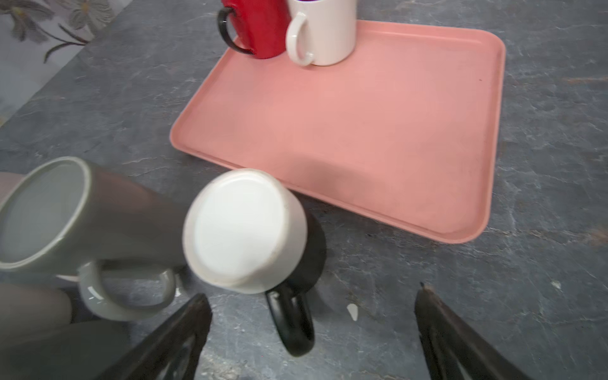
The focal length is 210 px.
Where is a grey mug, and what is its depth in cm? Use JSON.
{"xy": [85, 224], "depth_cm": 14.0}
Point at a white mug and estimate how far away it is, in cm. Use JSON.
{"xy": [324, 20], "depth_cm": 25.0}
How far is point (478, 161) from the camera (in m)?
0.218
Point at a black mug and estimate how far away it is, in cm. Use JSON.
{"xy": [254, 242], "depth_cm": 12.3}
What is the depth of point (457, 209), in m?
0.204
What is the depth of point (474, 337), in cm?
6.8
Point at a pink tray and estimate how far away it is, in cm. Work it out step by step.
Pixel: (374, 132)
Opposite edges: (185, 108), (496, 139)
Size in pixels = √((496 − 185)² + (139 − 108)²) = 313 px
True size ≈ 38.4 cm
Distance = focal length × true size ÷ size in pixels = 210 × 38.4 ÷ 313 = 25.8 cm
